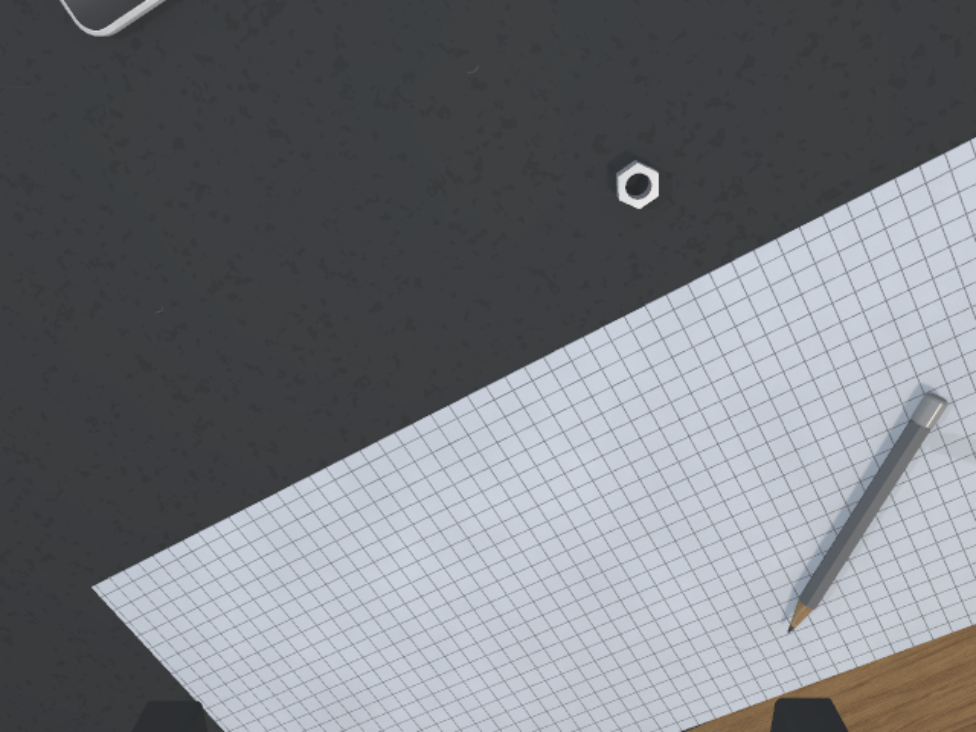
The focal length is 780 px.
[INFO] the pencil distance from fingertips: 30.9 centimetres
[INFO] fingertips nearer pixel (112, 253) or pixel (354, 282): pixel (354, 282)
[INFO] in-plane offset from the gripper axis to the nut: 6.6 centimetres right / 4.1 centimetres up
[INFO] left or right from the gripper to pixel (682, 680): right
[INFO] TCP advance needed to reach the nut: 23.2 centimetres
